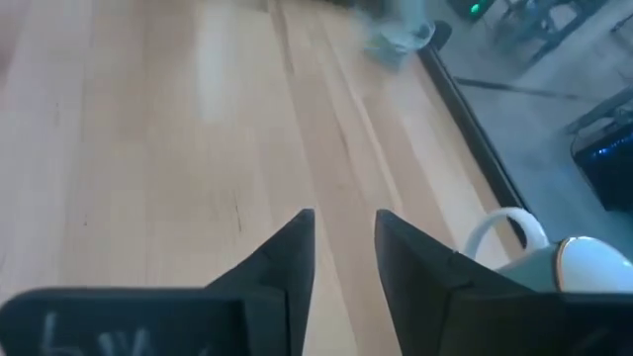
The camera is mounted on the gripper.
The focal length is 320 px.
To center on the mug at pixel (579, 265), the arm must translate right.
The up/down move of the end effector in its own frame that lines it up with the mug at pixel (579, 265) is 6.4 cm down.
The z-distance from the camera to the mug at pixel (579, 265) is 19.5 cm.
